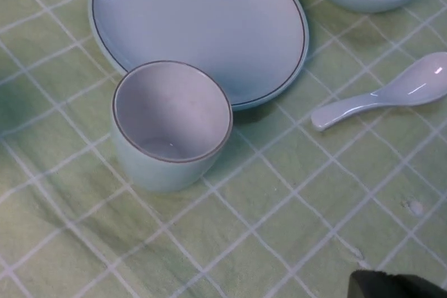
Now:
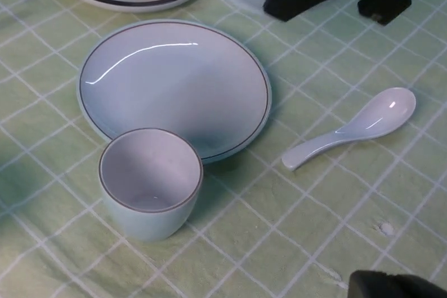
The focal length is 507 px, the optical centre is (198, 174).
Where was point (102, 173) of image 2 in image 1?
[116, 108]
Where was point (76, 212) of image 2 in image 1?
[77, 149]
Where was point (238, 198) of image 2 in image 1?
[258, 155]
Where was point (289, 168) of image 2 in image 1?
[318, 128]
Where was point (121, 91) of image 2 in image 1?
[139, 15]
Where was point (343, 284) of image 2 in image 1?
[362, 265]
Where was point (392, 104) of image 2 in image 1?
[438, 70]
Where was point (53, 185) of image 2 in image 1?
[52, 114]
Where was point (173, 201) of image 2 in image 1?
[191, 151]
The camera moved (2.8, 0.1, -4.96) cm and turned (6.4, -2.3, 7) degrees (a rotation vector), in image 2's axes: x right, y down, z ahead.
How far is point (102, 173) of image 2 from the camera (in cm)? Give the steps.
Match in image 1: (116, 108)
Lens distortion: small
With the camera's turn undone = (116, 108) rotated by (-6.4, 2.3, -7) degrees = (133, 174)
Shift in x = 133 − 102 = 31 px
Pixels from centre = 133 − 198 = -65 px
Depth = (focal length × move right − pixels from centre × move ahead) ÷ shift = (507 × 2.8 − (-65) × (-4.96)) ÷ 31 = (1419.6 − 322.4) ÷ 31 = 1097.2 ÷ 31 = 35.4 cm
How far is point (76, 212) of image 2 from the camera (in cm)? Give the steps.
Match in image 1: (77, 149)
Lens distortion: small
With the camera's turn undone = (77, 149) rotated by (-6.4, 2.3, -7) degrees = (99, 219)
Shift in x = 99 − 76 = 23 px
Pixels from centre = 99 − 198 = -99 px
Depth = (focal length × move right − pixels from centre × move ahead) ÷ shift = (507 × 2.8 − (-99) × (-4.96)) ÷ 23 = (1419.6 − 491.04) ÷ 23 = 928.56 ÷ 23 = 40.4 cm
